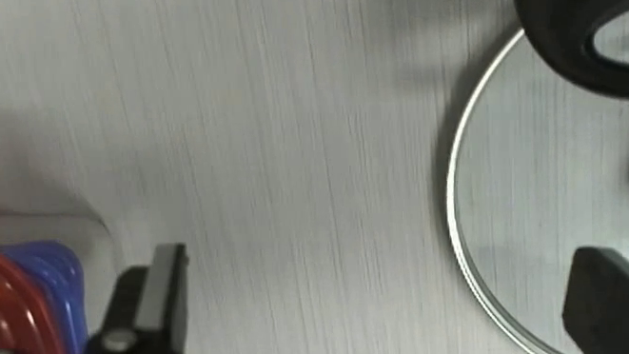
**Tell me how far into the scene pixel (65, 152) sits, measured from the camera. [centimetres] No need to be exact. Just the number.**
43

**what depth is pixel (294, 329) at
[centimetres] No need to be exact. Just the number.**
45

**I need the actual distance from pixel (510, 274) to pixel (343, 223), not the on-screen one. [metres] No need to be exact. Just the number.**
0.10

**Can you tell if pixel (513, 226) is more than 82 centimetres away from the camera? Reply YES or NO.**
NO

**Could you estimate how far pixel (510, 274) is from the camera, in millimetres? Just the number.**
405

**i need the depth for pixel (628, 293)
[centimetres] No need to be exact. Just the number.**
14

